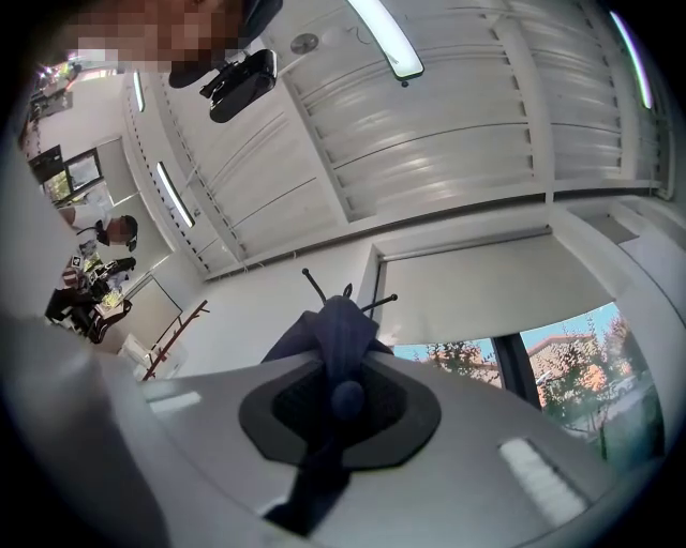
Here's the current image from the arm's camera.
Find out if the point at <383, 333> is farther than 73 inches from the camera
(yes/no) No.
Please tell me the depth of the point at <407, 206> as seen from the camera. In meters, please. About 1.204 meters.
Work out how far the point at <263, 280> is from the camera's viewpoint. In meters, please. About 1.647 meters.
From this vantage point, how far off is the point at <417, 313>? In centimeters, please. About 83.3 centimeters.
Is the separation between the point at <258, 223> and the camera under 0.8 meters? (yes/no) No.
